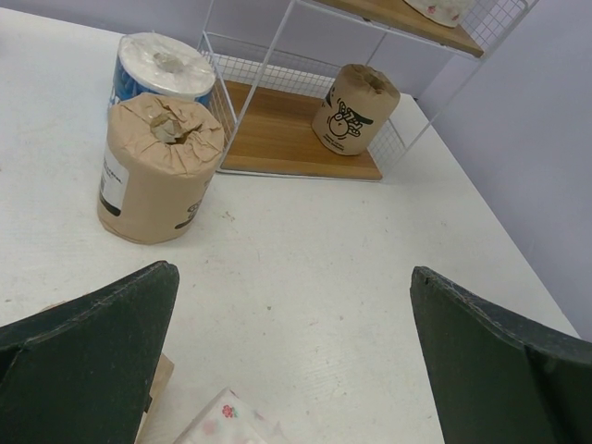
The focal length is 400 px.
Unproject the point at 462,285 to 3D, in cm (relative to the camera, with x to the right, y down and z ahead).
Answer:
(26.4, 10.1, 62.6)

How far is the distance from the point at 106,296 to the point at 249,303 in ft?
1.122

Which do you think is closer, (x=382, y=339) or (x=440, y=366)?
(x=440, y=366)

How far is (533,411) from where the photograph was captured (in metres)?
0.067

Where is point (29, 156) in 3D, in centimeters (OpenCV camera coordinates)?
(-28.3, -6.9, 42.9)

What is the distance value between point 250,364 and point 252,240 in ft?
0.509

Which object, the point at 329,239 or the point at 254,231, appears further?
the point at 329,239

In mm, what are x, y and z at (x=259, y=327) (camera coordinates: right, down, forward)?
(-39, 113, 428)

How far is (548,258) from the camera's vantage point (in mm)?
764

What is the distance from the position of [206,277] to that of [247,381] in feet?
0.385

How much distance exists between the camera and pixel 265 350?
41.5 centimetres

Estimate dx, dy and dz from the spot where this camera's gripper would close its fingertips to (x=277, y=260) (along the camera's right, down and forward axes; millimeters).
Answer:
(-20, 28, 344)

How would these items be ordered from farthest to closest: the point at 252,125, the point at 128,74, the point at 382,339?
the point at 252,125, the point at 382,339, the point at 128,74

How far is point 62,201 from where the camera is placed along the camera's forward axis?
41.5 centimetres

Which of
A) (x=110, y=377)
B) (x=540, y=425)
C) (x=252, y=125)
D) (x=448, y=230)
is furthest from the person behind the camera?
(x=448, y=230)

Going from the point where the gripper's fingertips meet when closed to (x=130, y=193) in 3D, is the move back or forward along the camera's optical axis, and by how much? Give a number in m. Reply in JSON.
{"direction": "forward", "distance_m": 0.224}

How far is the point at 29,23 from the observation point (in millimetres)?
545

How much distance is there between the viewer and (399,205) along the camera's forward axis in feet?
2.226

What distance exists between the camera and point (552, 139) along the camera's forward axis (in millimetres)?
752

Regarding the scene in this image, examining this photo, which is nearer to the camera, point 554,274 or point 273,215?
point 273,215

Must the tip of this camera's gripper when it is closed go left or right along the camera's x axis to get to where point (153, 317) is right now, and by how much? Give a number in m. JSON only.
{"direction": "left", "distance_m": 0.044}

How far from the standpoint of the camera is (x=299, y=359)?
1.398 feet

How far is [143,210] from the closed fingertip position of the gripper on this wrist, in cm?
28.0

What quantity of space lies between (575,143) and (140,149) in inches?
29.68

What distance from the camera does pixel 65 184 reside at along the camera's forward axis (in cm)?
42.8

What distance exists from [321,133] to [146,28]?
12.69 inches
